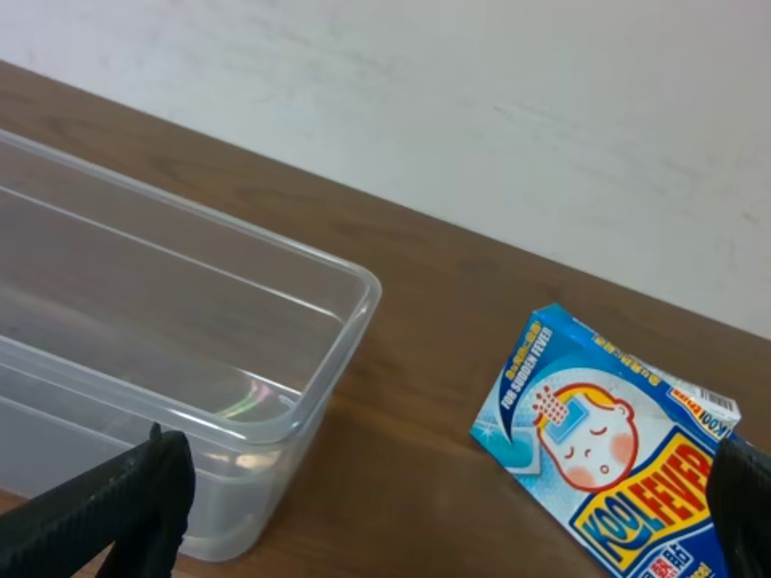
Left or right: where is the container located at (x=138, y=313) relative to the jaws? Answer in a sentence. Aligning the TCP with the container requires a shift to the left.
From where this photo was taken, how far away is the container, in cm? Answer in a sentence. From the lens, the container is about 32.5 cm away.
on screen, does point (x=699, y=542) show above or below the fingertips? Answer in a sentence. Point (x=699, y=542) appears below the fingertips in the picture.
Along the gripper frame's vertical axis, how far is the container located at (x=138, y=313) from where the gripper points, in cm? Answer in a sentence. The up/down move of the end effector in its own frame that lines it up with the container located at (x=138, y=313) is 7.9 cm down.
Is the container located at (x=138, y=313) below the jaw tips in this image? No.
